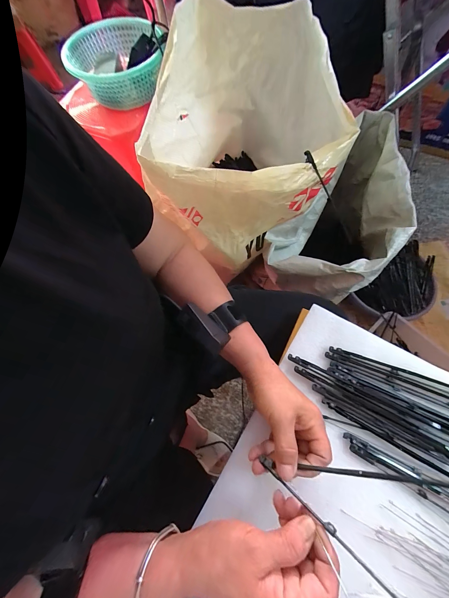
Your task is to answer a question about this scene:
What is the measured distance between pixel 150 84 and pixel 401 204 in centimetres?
63.3

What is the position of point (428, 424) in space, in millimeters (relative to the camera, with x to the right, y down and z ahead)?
(251, 154, 308)

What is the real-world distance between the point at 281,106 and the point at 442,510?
72.9cm

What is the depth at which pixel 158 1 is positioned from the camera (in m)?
0.732

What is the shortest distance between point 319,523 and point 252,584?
7.0 cm

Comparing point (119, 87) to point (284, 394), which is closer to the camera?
point (284, 394)

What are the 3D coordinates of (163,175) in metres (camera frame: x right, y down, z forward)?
(-0.074, -0.152, 0.307)

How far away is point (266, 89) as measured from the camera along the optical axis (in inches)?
21.56

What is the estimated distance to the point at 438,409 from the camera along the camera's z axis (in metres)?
0.315

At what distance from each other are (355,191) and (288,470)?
2.249 feet

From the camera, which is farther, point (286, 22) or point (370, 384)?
point (286, 22)

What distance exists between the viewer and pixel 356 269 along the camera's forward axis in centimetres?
46.6

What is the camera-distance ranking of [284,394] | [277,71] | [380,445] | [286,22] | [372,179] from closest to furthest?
[284,394] < [380,445] < [286,22] < [277,71] < [372,179]

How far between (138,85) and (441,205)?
1.172 meters

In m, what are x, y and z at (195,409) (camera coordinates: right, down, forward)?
(-0.093, 0.353, 0.797)

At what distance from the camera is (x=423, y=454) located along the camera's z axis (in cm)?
29.6

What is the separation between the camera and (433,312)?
86.9cm

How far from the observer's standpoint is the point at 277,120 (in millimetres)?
587

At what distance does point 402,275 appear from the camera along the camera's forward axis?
79.4 centimetres

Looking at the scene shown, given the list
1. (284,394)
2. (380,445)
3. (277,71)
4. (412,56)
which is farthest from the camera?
(412,56)

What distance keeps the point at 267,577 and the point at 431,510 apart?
0.218 metres

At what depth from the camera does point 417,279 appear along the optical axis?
811mm

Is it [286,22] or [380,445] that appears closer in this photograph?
[380,445]
